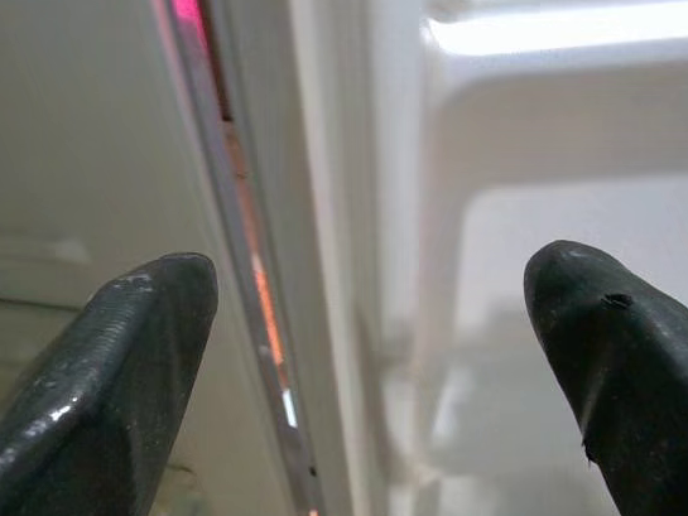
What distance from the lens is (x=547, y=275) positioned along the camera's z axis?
0.300 feet

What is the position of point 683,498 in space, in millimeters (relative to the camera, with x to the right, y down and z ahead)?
(41, 29, 63)

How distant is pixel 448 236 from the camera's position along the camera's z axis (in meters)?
0.231

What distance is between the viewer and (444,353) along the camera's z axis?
0.280 m

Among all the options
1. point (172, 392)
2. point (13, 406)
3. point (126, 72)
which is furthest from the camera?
point (126, 72)

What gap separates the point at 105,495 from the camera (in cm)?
6.3

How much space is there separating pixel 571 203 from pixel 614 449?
6.28 inches

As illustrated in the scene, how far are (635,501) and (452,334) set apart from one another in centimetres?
20.2

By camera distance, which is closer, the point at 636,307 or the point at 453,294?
the point at 636,307

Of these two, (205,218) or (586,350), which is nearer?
(586,350)

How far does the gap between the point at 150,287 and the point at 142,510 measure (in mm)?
31

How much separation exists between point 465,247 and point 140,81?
15.4 centimetres

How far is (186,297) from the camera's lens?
83 mm

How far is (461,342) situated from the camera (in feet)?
0.896

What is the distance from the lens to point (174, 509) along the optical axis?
1.375 ft

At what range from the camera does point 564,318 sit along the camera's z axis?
0.279ft

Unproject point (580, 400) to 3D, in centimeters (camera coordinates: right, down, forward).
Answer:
(3.8, 2.3, 8.4)

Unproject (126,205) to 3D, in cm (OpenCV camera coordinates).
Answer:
(-10.4, -2.5, 24.5)

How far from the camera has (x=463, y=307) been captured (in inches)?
10.17

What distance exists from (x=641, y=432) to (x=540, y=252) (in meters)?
0.038

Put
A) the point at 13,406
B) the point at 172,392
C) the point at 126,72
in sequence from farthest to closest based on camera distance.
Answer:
the point at 126,72 → the point at 172,392 → the point at 13,406

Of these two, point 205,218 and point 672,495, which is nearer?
point 672,495

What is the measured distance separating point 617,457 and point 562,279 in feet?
0.092
